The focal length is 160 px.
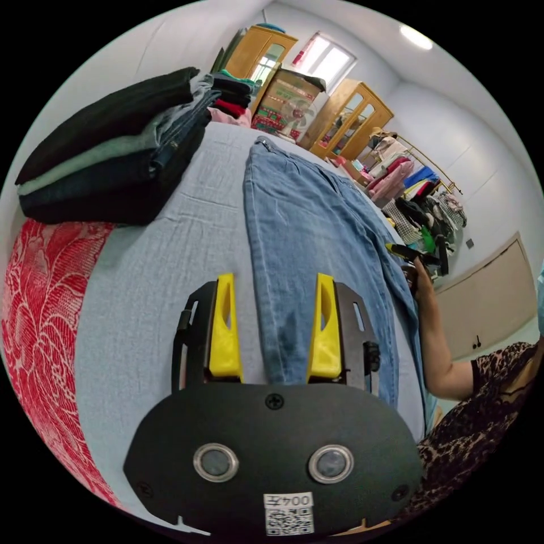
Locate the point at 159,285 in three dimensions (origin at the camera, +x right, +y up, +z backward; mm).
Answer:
(-131, -10, -151)

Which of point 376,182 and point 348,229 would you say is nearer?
point 348,229

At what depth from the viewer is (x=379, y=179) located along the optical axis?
6.012ft

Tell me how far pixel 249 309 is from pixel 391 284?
0.379 metres

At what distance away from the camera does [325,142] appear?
2.512 m

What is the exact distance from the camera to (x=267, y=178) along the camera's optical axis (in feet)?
1.076

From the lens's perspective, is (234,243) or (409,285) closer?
(234,243)

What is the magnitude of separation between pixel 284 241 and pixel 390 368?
1.087 ft

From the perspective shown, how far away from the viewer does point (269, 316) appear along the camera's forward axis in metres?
0.192

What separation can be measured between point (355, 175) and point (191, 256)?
2742mm

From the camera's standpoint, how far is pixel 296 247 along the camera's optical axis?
266 millimetres

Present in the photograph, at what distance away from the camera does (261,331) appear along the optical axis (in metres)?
0.183

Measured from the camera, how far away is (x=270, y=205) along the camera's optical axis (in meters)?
0.287

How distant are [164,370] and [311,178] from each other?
54.4 centimetres

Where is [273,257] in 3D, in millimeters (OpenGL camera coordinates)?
(-3, 29, -236)

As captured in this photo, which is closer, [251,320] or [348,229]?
[251,320]

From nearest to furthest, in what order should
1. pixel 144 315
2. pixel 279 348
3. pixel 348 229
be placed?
1. pixel 144 315
2. pixel 279 348
3. pixel 348 229

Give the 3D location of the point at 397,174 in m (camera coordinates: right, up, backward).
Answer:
(1.739, 1.454, -1.585)

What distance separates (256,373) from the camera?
0.516 ft

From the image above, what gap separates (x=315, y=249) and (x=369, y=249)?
0.206m

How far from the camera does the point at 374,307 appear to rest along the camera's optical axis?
0.294 meters

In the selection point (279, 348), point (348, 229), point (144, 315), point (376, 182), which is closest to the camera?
point (144, 315)

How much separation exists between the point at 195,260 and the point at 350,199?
54.9 cm
